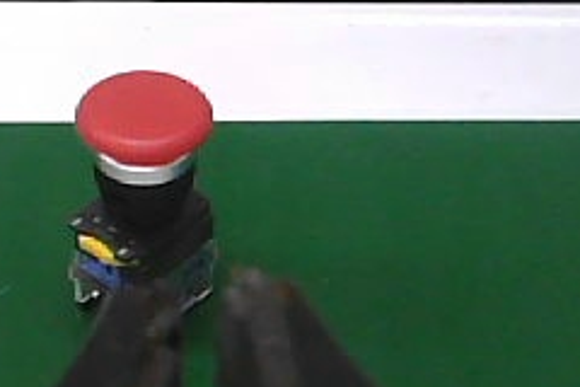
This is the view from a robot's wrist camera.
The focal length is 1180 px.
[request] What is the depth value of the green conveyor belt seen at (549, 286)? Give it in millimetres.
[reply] Approximately 378 mm
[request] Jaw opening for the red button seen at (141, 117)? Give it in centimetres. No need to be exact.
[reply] Approximately 4 cm
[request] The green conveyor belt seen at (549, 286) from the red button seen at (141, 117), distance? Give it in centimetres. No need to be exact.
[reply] Approximately 15 cm
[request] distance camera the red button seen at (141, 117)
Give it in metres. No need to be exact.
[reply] Approximately 0.33 m
